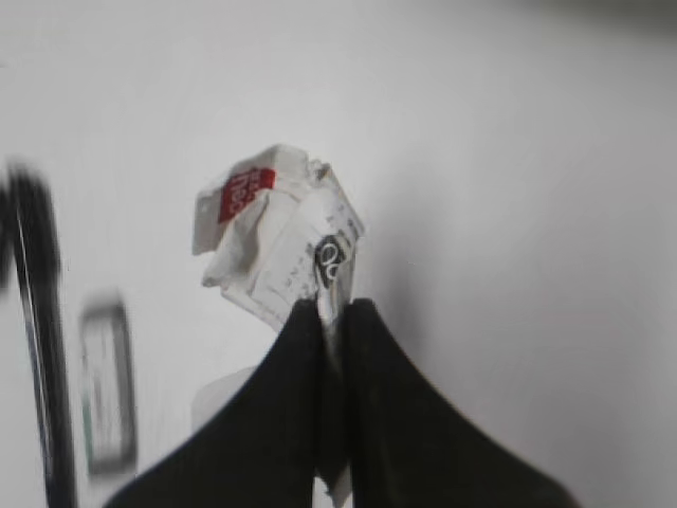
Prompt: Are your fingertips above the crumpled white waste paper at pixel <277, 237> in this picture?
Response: no

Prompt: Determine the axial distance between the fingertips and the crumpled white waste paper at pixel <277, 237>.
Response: approximately 2.5 cm

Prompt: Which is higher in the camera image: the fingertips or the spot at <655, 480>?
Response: the fingertips

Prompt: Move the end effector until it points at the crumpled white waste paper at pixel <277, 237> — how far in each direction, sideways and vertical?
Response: left 1.5 cm / up 1.6 cm

